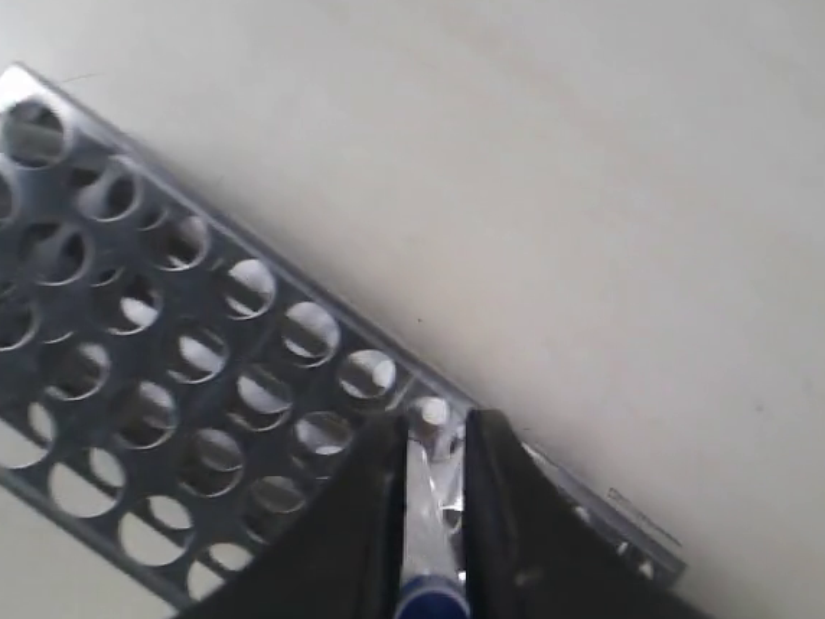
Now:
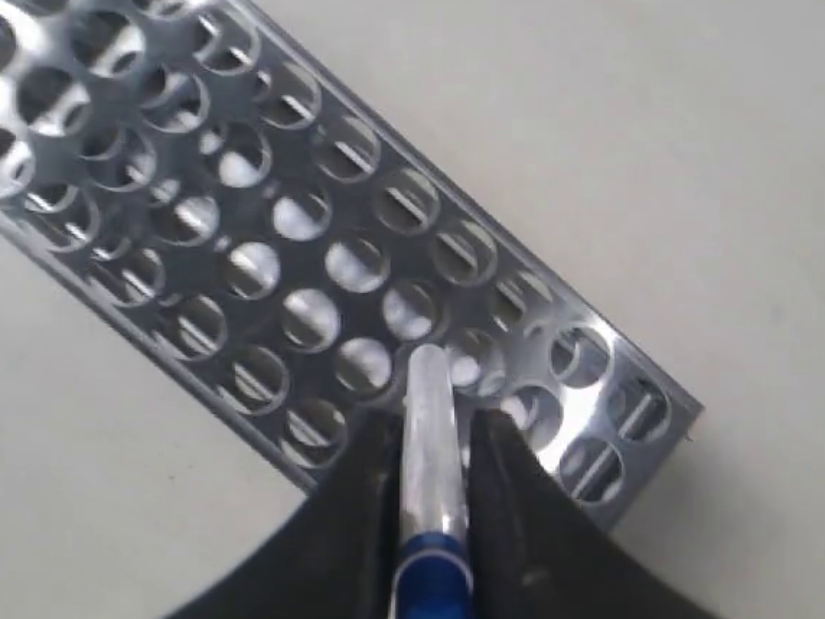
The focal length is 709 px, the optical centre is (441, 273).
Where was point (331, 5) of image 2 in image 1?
[238, 88]
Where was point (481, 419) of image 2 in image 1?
on the gripper
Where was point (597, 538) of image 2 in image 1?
on the gripper
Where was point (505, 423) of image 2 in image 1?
on the gripper
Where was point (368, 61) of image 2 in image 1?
[282, 144]
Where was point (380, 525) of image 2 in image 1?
on the gripper
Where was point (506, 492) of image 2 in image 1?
on the gripper
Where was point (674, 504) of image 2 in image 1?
hidden
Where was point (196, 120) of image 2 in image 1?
[83, 271]
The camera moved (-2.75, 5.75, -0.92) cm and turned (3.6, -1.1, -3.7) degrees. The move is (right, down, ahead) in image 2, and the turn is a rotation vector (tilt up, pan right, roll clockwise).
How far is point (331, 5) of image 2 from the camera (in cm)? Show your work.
In image 1: (238, 88)
Lens distortion: small
With the camera's turn undone = (238, 88) rotated by (-3.6, 1.1, 3.7) degrees = (266, 124)
Parallax in y = 124 - 5 = 119 px
Pixels from centre = 124 - 273 = -149 px
Depth = (focal length × move down - pixels from centre × move ahead) / parallax = (709 × 5.75 - (-149) × (-0.92)) / 119 = (4076.75 - 137.08) / 119 = 3939.67 / 119 = 33.1 cm
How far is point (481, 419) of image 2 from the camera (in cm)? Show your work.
In image 1: it moves with the camera, so can't triangulate
Depth ≈ 11.1 cm
